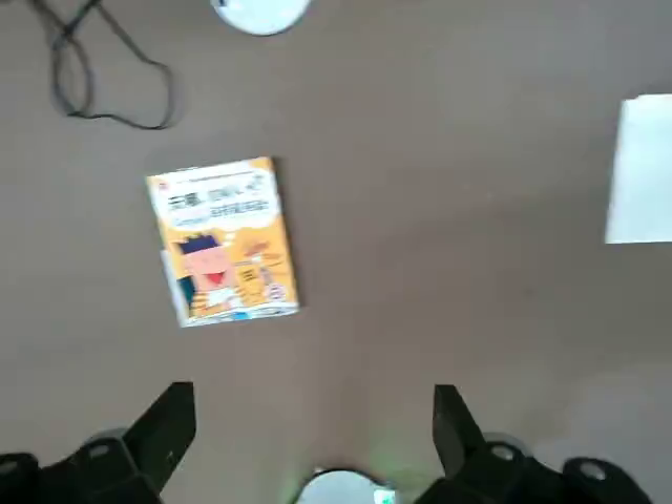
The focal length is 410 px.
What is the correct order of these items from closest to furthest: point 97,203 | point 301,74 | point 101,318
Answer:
1. point 301,74
2. point 97,203
3. point 101,318

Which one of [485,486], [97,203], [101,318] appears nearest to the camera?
[485,486]

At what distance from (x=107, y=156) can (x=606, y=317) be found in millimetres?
822

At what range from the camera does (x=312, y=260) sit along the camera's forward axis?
2.086ft

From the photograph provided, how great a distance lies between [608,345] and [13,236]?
975 millimetres

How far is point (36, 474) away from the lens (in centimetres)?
9.5

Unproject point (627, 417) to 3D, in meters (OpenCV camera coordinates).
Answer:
(0.516, 0.285, 0.719)

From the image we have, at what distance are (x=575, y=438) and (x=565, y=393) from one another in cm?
10.0

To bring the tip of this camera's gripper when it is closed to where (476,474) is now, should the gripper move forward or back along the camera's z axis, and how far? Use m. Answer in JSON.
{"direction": "back", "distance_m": 0.068}

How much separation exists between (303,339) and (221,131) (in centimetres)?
34.7

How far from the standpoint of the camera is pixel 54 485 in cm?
9.3

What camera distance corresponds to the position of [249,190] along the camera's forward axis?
1.895ft

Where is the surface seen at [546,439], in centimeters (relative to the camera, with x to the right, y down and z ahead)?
(37.7, 32.8, 73.0)

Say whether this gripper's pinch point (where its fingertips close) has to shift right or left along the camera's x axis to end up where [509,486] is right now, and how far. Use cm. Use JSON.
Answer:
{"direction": "right", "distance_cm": 4.4}

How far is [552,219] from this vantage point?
0.62 metres

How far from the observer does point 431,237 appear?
62.8 centimetres

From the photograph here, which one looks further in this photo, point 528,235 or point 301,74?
point 528,235

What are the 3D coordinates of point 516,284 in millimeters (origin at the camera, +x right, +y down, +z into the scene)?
(285, 42, 650)

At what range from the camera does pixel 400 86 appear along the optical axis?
0.57 m

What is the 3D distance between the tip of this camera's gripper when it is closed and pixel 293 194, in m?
0.48

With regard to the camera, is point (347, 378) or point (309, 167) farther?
point (347, 378)

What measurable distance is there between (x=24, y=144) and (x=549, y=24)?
0.76m

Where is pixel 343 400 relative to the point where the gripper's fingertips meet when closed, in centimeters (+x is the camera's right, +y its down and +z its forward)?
(1.9, 19.6, 54.6)

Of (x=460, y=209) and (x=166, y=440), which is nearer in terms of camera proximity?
(x=166, y=440)

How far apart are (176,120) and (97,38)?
0.15m

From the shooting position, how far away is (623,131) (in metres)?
0.59

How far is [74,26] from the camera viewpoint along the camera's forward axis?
54.9 centimetres
